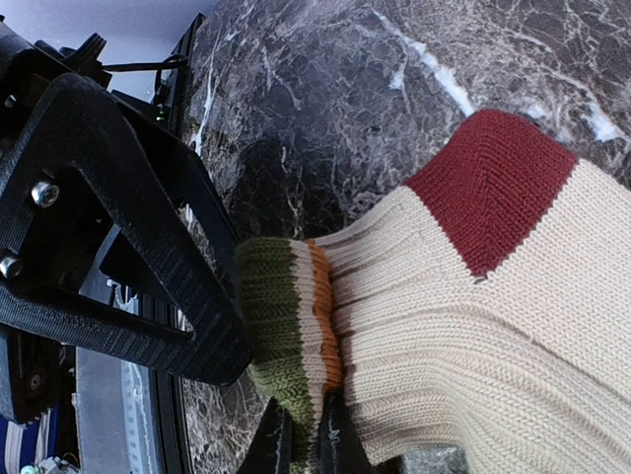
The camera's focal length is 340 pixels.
what's the real distance the surface at (40, 90) to the surface at (395, 185)
Answer: 10.8 cm.
what is distance of the surface at (153, 46) to the camera
Answer: 41.9 cm.
Which is the more distant of the surface at (40, 90) and the surface at (395, 185)?
Answer: The surface at (395, 185).
Looking at this photo, what's the depth of the surface at (295, 440)?
Answer: 6.9 cm.
Camera-to-surface at (406, 134) range?
Answer: 10.2 cm.
Which has the larger distance to the camera, the surface at (424, 72) or the surface at (528, 31)?
Answer: The surface at (424, 72).
How much is the distance from the surface at (153, 46) to the surface at (528, 31)?
Answer: 50.9 cm.
How far is the surface at (424, 72) from the surface at (406, 134)?
Answer: 2.4 cm.
